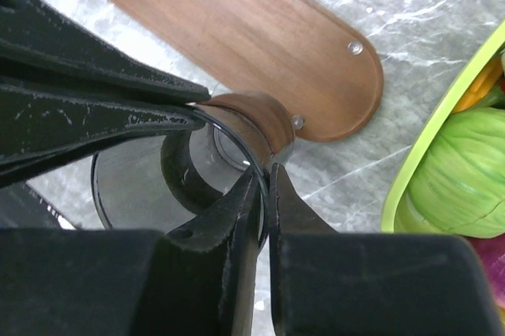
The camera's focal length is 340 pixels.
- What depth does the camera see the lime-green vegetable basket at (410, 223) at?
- The lime-green vegetable basket at (410, 223) has a depth from the camera of 292 millimetres.
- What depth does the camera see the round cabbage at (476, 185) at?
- The round cabbage at (476, 185) has a depth from the camera of 203 millimetres.
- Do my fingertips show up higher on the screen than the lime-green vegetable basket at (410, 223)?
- Yes.
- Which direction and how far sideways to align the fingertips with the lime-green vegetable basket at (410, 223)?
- Laterally, the lime-green vegetable basket at (410, 223) lies away from the gripper tips by 121 millimetres right.
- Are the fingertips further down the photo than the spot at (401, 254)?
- No.
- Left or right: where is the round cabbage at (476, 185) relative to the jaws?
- To line up with the round cabbage at (476, 185), the gripper must shift right.
